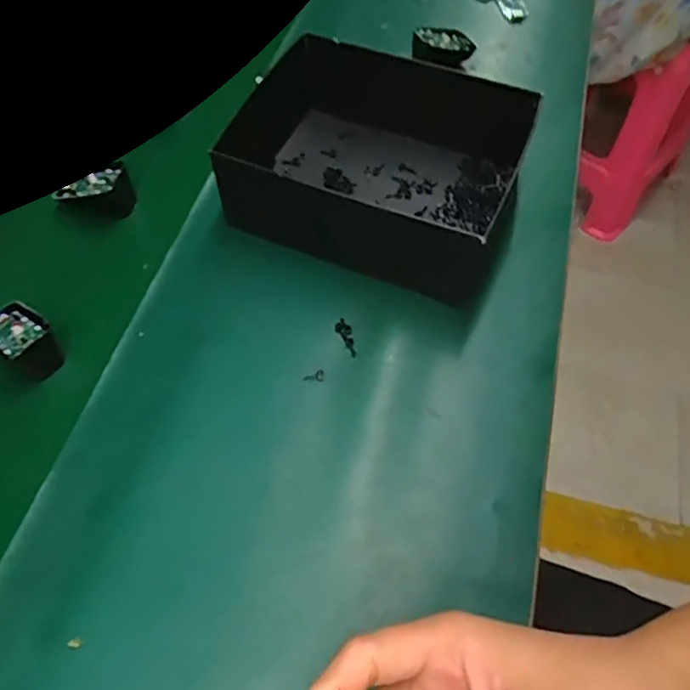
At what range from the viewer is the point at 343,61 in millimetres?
570

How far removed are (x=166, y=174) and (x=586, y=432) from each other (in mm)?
1044

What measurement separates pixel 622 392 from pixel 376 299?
969 millimetres

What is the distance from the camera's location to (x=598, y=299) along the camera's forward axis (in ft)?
4.655

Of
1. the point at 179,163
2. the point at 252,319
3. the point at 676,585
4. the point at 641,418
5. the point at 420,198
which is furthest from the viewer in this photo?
the point at 641,418

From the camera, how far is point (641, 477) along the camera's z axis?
1.232 metres

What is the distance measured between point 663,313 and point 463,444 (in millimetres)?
1118

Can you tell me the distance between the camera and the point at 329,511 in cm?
43.0

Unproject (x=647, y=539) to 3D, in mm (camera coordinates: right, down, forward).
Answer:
(574, 369, 1115)

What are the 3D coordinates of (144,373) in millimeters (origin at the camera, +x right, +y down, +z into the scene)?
(-159, 23, 466)

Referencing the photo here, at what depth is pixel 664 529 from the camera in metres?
1.127

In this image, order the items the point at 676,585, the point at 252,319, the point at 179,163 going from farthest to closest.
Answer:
the point at 676,585, the point at 179,163, the point at 252,319

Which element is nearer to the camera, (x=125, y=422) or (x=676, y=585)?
(x=125, y=422)

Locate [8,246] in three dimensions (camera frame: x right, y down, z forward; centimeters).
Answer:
(-30.4, -8.9, 53.1)

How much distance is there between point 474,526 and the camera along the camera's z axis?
0.412m

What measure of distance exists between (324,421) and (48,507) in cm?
20.0

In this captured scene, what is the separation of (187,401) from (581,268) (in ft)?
4.112

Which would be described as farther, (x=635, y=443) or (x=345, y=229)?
(x=635, y=443)

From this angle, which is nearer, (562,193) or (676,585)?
(562,193)

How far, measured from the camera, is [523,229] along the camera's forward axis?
54.2cm

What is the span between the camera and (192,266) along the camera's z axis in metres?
0.514

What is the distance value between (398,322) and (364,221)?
0.099 metres

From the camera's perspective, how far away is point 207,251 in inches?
20.41
